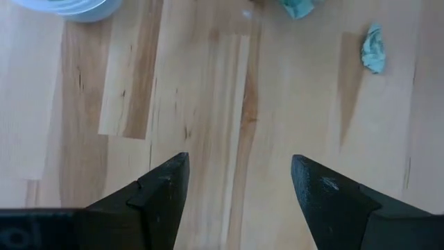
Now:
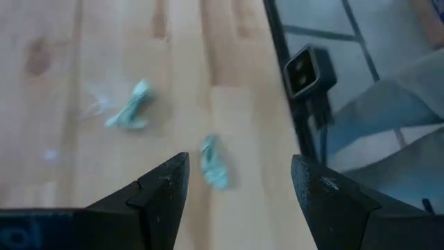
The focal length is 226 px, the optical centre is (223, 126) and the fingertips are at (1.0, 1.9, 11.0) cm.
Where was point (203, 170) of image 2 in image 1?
[364, 52]
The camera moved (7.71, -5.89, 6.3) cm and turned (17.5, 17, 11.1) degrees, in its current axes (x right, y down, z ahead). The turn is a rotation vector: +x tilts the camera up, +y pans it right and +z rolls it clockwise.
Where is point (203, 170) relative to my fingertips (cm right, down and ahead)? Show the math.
Same point in image 1: (364, 52)
Lens distortion: small
With the camera's turn undone = (364, 52) rotated by (-17.5, -17, -11.1) degrees = (271, 112)
Shift in x = 271 − 203 = 68 px
Pixels from centre = 271 − 223 = 48 px
Depth = (focal length × move right − pixels from centre × move ahead) / shift = (226 × 7.71 − 48 × 6.3) / 68 = (1742.46 − 302.4) / 68 = 1440.06 / 68 = 21.2 cm
Right of the camera = (x − centre x) × depth / focal length = (203 − 223) × 21.2 / 226 = -1.9 cm
Down from the camera = (y − centre y) × depth / focal length = (170 − 126) × 21.2 / 226 = 4.1 cm
Offset = (right, down, depth) − fingertips = (-1.9, 4.1, 21.2) − (1.0, 1.9, 11.0) = (-2.9, 2.2, 10.2) cm
Between the fingers? no
